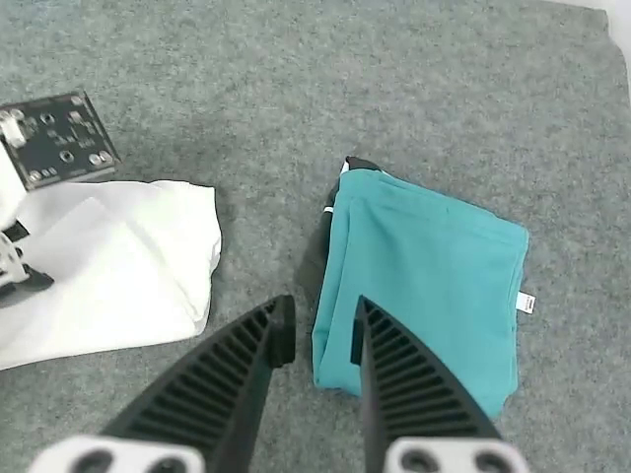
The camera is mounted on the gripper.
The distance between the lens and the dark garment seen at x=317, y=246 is 14.0 in.
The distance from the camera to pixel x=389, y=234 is 13.2 in.
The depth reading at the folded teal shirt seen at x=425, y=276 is 13.1 in.
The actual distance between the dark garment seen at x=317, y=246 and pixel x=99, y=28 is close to 10.1 in.
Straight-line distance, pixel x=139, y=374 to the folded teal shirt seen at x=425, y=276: 8.4 in.
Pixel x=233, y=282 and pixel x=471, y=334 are 7.2 in apart.
